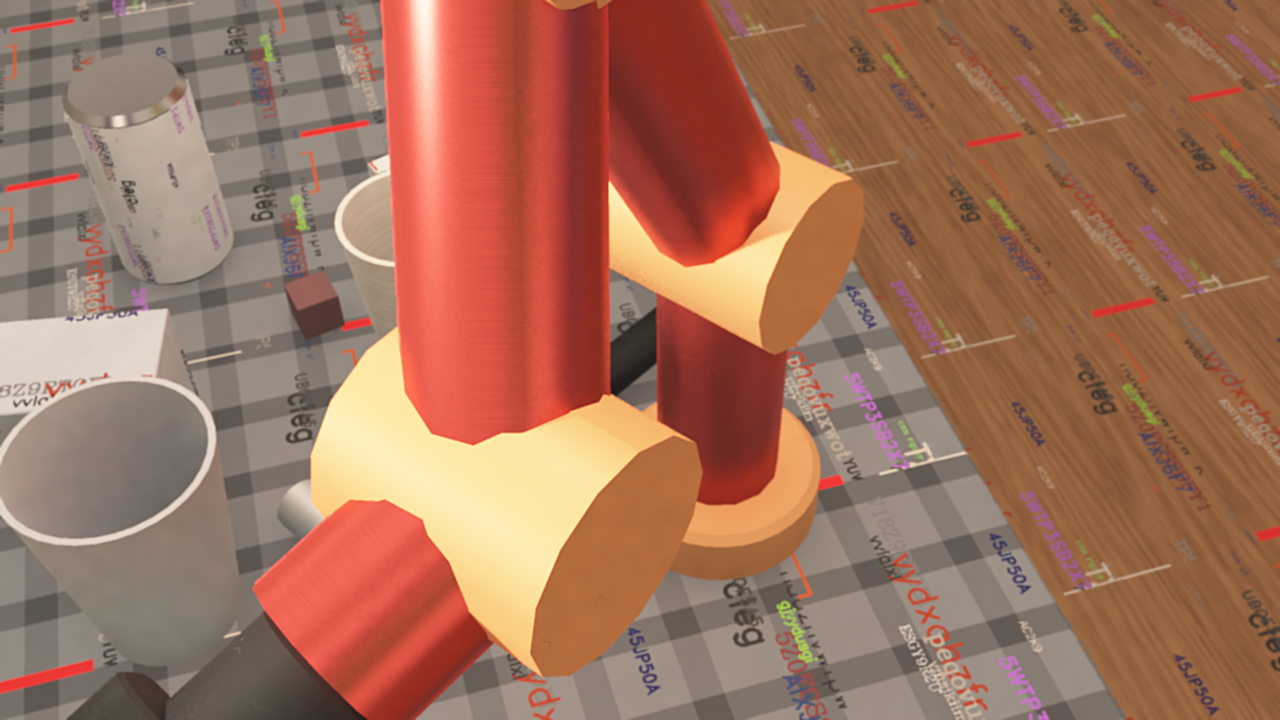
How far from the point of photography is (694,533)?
25.64 inches

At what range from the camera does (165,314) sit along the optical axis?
696mm

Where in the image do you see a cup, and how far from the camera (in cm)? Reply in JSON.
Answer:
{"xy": [118, 484], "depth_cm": 64.7}

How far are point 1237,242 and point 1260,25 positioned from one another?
521 mm

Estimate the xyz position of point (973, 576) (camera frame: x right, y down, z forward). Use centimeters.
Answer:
(16.1, 10.5, 67.4)

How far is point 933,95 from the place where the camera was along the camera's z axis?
200.3 cm

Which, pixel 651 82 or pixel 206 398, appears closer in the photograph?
pixel 651 82

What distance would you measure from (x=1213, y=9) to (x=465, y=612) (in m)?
2.091

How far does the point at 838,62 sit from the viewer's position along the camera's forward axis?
6.766 feet

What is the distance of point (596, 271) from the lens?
37.1cm

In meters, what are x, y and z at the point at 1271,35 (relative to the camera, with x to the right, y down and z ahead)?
(0.949, -0.488, 2.096)

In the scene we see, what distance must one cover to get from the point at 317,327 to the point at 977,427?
38.25 inches

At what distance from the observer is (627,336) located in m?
0.753

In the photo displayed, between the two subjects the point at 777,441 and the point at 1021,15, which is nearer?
the point at 777,441

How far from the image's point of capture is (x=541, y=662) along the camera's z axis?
37.4 centimetres

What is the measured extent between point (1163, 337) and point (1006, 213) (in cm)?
27.1

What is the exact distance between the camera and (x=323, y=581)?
0.370 metres

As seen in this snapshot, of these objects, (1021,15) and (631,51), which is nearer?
(631,51)
